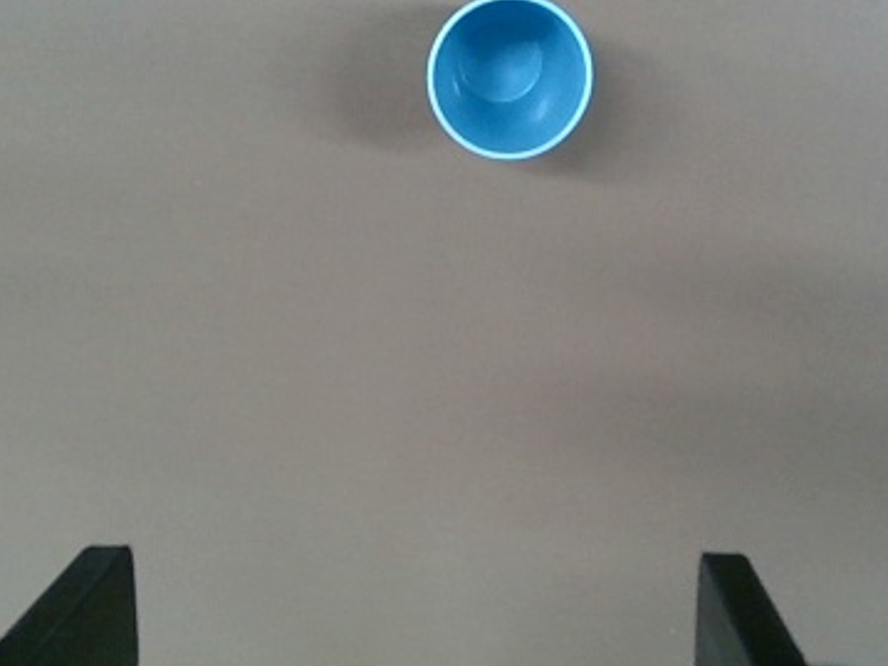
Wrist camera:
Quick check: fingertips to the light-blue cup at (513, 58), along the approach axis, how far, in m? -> 0.405 meters more.
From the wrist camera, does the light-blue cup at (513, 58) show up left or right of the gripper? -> Right!
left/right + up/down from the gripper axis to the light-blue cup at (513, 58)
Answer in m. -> It's 0.029 meters to the right and 0.110 meters up in the gripper's frame.
